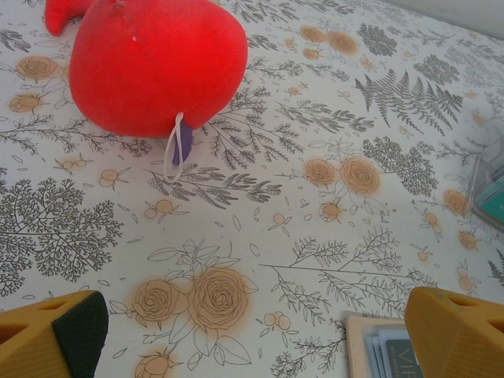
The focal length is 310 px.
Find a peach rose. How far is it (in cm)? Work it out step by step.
Location: (217, 297)
Opposite edges: (218, 268), (218, 328)
Size in pixels = 328 − 268 = 60 px
Physical size ≈ 3.9 cm
Depth = focal length × physical size ÷ size in pixels = 310 × 3.9 ÷ 60 = 20.1 cm
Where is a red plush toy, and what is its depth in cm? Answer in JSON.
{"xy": [153, 62], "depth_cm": 17.9}
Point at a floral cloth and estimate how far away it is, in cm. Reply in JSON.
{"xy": [316, 205], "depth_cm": 26.6}
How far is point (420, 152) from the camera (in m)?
0.329
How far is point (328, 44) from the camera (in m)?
0.378
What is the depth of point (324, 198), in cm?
27.2
